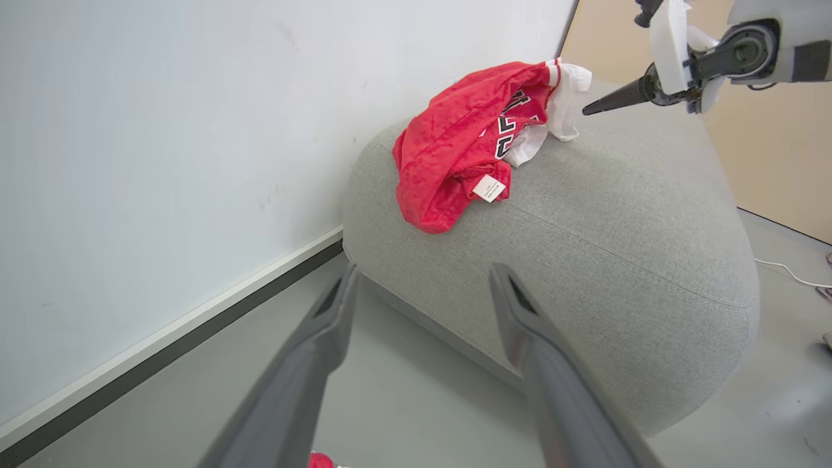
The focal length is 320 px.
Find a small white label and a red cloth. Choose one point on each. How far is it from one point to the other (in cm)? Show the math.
Small white label: pixel (489, 187), depth ≈ 36.2 cm
Red cloth: pixel (446, 153), depth ≈ 37.0 cm
Difference in the image plane ≈ 6.4 cm
Depth difference = 37.0 - 36.2 = 0.8 cm
Straight-line distance = sqrt(difference in the image plane^2 + depth difference^2) = sqrt(6.4^2 + 0.8^2) = 6.4 cm
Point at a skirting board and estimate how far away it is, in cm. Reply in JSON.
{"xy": [281, 265], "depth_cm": 59.5}
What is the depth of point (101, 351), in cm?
39.8
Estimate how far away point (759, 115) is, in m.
1.16
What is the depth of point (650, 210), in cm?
36.7
